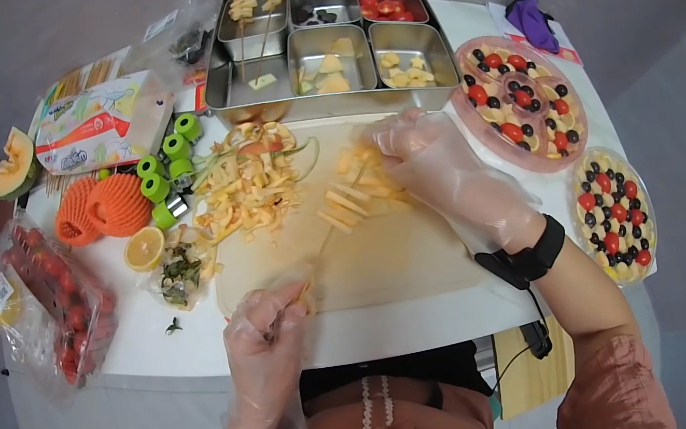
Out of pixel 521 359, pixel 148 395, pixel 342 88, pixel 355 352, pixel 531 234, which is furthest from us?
pixel 148 395

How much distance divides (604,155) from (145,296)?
2.379 feet

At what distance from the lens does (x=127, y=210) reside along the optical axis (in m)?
0.317

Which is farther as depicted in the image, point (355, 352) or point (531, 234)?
point (355, 352)

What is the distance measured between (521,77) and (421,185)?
1.125 ft

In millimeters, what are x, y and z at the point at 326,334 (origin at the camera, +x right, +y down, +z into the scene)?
(-18, 133, 338)

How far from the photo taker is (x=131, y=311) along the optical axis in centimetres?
32.8

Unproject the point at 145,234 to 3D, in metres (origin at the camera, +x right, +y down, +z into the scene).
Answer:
(-0.243, 0.021, 0.339)

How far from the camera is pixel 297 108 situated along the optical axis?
40.7 cm

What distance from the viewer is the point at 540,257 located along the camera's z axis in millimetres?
238

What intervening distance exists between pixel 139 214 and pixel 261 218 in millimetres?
157

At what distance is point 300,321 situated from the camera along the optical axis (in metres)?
0.266

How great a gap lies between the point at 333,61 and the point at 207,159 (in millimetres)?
228

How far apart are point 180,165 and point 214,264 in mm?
136

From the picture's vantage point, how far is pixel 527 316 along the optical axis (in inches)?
13.91

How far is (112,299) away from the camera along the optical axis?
1.071ft

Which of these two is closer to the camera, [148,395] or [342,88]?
[342,88]

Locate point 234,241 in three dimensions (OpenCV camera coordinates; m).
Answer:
(-0.126, 0.030, 0.356)

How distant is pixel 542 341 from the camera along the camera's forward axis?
601mm

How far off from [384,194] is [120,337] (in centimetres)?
38.4

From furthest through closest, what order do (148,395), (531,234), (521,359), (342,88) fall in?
1. (148,395)
2. (521,359)
3. (342,88)
4. (531,234)

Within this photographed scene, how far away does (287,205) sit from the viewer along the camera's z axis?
0.369 m
